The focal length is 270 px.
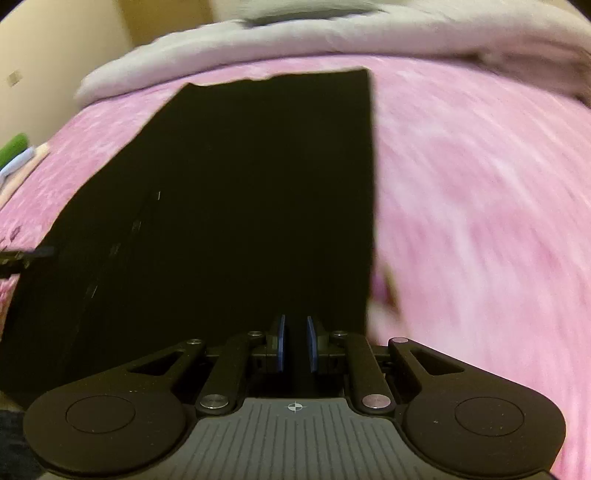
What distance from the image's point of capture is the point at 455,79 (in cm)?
42.2

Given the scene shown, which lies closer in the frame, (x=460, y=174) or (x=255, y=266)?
(x=255, y=266)

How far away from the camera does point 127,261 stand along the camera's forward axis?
18.1 centimetres

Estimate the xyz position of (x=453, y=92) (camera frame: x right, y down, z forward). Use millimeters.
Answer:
(289, -298, 377)

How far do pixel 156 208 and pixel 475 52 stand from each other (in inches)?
32.45

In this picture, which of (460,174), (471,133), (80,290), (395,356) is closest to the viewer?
(395,356)

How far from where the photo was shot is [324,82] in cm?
40.9

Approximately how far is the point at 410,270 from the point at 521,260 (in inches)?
3.87

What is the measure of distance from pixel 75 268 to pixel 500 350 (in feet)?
1.052

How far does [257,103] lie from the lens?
14.47 inches

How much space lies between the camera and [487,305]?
0.143 metres

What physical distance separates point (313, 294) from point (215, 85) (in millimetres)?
544

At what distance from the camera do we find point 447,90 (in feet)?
1.263

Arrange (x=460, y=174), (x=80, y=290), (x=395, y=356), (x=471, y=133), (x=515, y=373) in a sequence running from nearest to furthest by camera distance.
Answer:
(x=395, y=356)
(x=515, y=373)
(x=80, y=290)
(x=460, y=174)
(x=471, y=133)

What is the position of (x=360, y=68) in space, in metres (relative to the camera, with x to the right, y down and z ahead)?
(0.133, -0.378, 0.453)

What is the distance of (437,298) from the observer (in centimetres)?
15.4

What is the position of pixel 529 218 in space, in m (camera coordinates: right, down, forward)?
(0.214, -0.034, 0.182)

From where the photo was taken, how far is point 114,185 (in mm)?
261

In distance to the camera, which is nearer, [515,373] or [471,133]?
[515,373]

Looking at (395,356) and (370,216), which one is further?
(370,216)

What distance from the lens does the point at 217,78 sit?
1.850ft

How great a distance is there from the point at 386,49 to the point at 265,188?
2.039 ft

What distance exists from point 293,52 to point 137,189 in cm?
59.8
